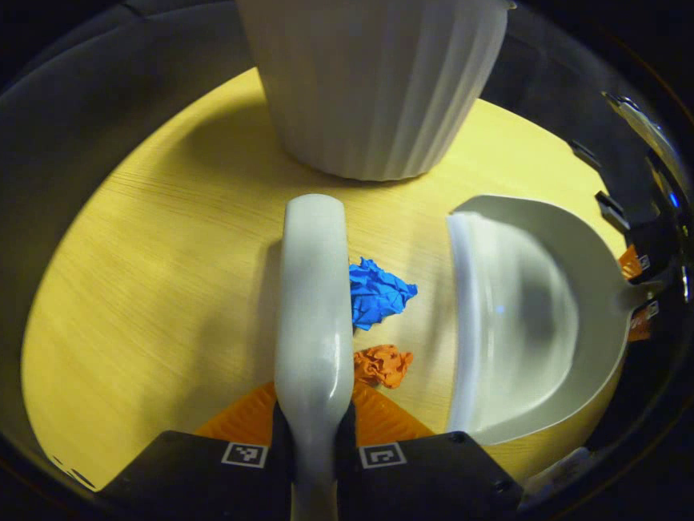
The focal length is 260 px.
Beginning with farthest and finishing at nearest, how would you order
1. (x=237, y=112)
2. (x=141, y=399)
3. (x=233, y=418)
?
1. (x=237, y=112)
2. (x=141, y=399)
3. (x=233, y=418)

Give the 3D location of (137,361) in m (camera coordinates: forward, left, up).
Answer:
(0.133, 0.158, -0.089)

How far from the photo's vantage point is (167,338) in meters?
0.145

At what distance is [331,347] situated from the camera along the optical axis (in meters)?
0.108

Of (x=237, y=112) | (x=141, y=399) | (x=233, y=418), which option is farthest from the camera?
(x=237, y=112)

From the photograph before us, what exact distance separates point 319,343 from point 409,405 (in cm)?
10.2

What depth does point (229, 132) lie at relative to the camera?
0.768ft

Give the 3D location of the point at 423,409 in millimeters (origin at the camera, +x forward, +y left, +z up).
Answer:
(148, -59, -117)

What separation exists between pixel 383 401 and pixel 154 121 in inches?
15.51

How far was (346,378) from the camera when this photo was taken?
104mm

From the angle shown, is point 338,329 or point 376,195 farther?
point 376,195

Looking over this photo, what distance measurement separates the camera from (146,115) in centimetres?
19.0

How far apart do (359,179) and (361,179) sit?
13 millimetres

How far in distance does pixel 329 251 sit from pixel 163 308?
0.137 m

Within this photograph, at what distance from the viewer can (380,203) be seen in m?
0.211

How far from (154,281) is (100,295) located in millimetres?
68

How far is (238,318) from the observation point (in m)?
0.160

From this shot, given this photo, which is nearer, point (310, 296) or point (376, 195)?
point (310, 296)

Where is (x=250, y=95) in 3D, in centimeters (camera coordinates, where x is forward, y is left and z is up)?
(27.2, 12.5, 26.7)

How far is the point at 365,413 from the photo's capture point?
96mm

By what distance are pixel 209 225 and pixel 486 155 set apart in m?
0.324

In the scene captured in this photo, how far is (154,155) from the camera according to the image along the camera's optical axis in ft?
0.702
